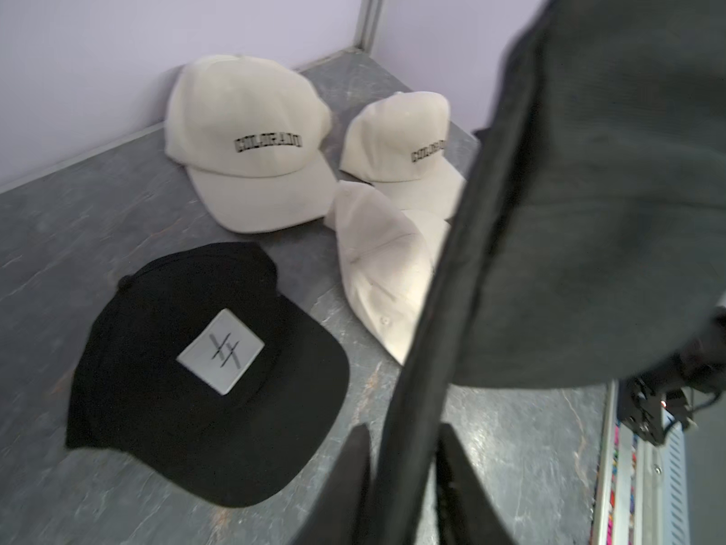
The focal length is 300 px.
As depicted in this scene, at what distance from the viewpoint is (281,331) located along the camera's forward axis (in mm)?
320

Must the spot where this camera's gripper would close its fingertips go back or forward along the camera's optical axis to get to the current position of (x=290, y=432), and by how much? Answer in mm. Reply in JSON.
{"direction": "forward", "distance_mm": 190}

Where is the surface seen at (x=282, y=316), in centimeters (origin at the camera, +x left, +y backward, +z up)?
(8.2, -33.0, -4.2)

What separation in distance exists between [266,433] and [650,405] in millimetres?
536

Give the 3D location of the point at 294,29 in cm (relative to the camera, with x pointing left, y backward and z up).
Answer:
(11.6, -54.4, 39.7)

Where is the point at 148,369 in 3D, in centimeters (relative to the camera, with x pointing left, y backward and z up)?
(16.0, -24.9, -6.8)

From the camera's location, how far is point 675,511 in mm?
369

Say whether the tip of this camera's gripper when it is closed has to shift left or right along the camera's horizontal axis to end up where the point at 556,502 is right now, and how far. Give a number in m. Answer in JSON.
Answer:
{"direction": "right", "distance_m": 0.215}

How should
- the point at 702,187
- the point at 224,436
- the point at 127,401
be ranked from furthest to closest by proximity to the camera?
the point at 224,436 > the point at 127,401 > the point at 702,187

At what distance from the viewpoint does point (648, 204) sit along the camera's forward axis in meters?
0.098

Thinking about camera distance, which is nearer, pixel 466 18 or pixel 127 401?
pixel 127 401

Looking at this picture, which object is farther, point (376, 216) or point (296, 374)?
point (376, 216)

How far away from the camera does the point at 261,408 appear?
0.288 meters

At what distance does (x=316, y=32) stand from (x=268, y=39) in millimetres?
120

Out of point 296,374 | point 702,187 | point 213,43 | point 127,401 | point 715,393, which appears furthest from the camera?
point 213,43

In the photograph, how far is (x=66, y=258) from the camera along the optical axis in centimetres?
32.9

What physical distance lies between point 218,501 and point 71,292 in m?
0.226

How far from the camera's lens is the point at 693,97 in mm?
98

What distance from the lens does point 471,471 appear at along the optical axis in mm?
72

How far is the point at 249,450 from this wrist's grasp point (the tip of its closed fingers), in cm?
22.9

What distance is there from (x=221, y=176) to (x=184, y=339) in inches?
8.51

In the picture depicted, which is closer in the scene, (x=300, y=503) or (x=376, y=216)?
(x=300, y=503)

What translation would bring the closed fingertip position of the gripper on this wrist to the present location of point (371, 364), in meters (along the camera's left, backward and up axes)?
(-0.002, -0.262, -0.051)

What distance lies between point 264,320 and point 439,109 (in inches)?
15.80

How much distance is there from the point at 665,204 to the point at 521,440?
1.151 feet

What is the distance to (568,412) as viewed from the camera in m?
0.394

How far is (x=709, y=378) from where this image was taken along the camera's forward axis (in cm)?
33.5
